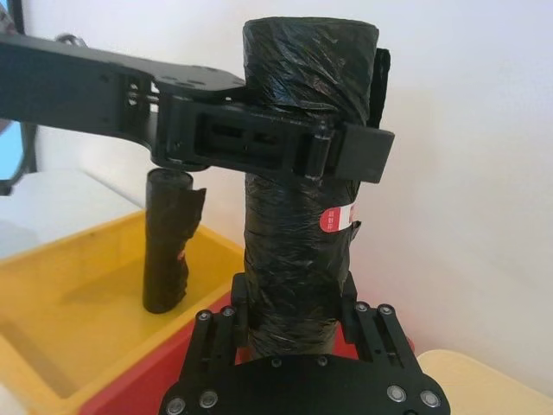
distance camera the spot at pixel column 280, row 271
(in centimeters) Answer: Estimated at 14.6 cm.
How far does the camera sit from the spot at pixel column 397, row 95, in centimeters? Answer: Looks like 32.8 cm.
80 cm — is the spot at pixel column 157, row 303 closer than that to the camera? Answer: yes
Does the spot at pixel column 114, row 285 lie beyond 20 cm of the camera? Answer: yes
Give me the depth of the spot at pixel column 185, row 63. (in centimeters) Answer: Estimated at 44.9 cm.
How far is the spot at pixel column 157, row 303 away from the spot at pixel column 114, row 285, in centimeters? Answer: Somewhere around 7.3 cm.
